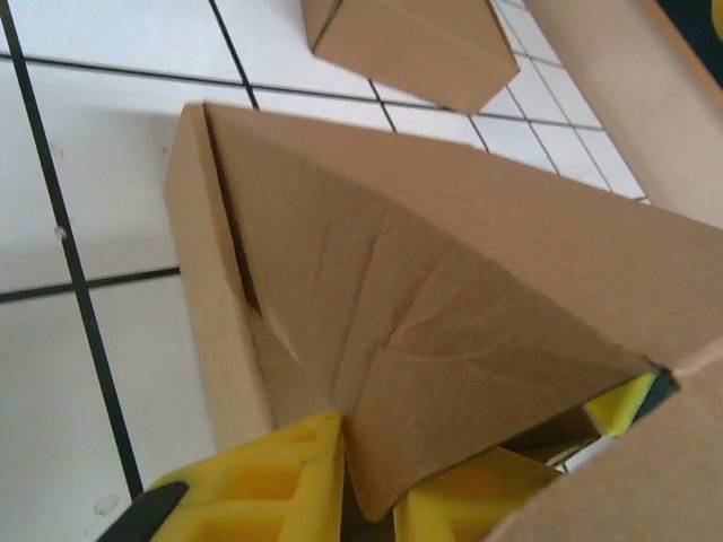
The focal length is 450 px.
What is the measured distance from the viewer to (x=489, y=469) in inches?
2.71

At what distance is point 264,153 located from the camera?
124 mm

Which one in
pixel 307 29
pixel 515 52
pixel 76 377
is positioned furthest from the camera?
pixel 515 52

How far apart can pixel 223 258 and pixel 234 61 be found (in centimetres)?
15.8

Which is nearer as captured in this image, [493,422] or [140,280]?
[493,422]

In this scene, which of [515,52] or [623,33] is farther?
[623,33]

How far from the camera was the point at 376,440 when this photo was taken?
80mm

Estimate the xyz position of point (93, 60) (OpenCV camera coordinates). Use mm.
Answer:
(-116, -93, 193)

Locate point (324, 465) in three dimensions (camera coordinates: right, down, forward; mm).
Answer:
(-5, 30, 69)

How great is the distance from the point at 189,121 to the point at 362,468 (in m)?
0.121

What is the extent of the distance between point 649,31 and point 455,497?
67.5 cm

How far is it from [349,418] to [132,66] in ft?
0.648

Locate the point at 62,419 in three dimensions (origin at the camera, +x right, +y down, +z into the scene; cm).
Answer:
(-8.9, 4.4, 13.3)

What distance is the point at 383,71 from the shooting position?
0.305 metres

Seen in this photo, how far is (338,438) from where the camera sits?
80 millimetres

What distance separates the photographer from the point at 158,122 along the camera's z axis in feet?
0.650

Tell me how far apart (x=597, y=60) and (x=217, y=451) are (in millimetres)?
660

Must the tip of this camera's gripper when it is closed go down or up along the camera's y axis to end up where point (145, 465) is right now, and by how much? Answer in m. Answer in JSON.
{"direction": "down", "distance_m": 0.026}

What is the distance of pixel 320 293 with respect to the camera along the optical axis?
0.101 m

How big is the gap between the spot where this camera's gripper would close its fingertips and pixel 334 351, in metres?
0.019

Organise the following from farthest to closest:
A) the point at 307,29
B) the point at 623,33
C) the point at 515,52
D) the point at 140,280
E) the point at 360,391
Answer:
the point at 623,33
the point at 515,52
the point at 307,29
the point at 140,280
the point at 360,391

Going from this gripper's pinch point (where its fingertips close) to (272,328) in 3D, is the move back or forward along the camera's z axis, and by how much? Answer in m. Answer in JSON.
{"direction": "forward", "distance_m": 0.028}

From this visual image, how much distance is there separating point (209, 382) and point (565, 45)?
0.663 meters

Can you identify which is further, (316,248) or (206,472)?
(316,248)

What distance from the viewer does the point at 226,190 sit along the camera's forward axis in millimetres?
139

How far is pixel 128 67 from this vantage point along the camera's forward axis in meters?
0.202

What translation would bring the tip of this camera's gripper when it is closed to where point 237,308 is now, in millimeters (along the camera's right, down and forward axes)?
(-36, -24, 34)
